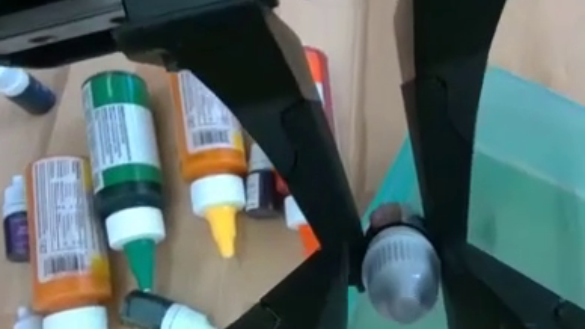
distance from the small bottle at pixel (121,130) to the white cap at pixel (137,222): 51 millimetres
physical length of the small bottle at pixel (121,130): 119 millimetres
